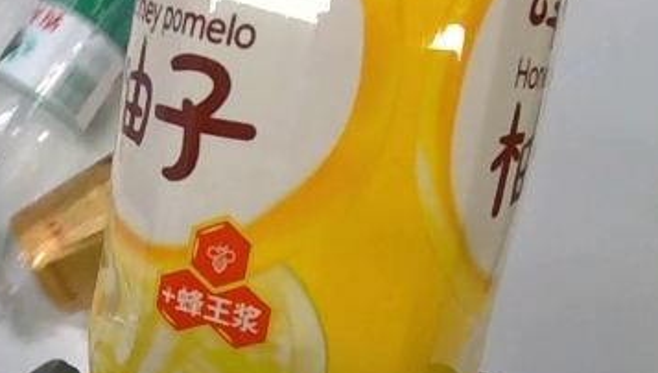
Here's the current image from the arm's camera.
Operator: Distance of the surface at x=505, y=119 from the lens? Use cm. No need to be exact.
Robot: 10 centimeters, roughly.
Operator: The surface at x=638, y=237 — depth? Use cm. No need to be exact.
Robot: Roughly 46 centimeters from the viewpoint.
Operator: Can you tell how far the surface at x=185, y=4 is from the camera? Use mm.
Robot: It's 92 millimeters away.
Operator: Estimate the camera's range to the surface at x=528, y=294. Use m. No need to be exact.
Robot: Estimated at 0.45 meters.
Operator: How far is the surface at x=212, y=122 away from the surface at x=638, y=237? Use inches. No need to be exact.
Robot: Around 16 inches, point to point.
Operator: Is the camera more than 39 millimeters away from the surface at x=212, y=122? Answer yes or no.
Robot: Yes
